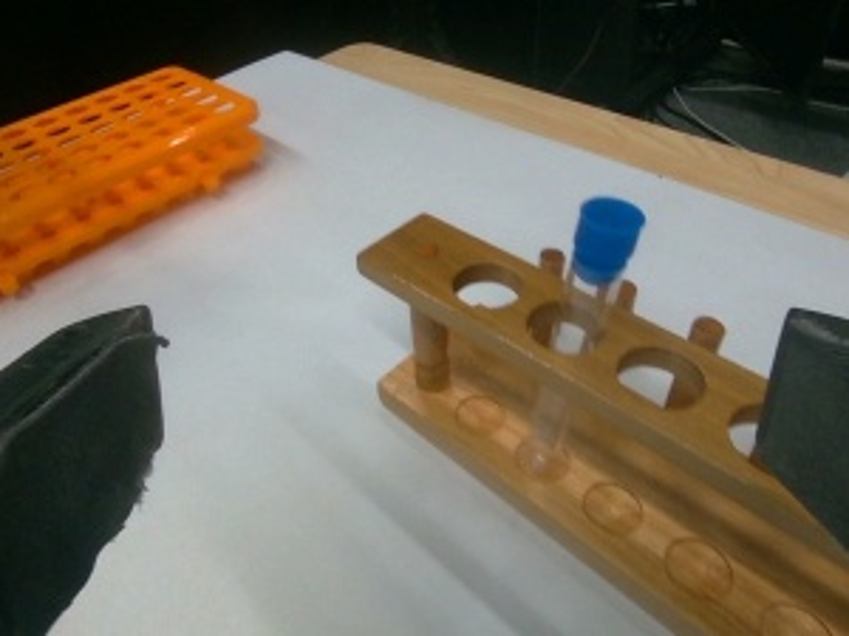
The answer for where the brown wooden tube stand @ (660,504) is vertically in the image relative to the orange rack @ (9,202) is down.
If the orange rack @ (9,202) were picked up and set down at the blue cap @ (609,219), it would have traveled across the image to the right.
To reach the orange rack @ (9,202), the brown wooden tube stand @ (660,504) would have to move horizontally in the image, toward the left.
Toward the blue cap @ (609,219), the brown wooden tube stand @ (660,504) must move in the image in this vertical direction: up.
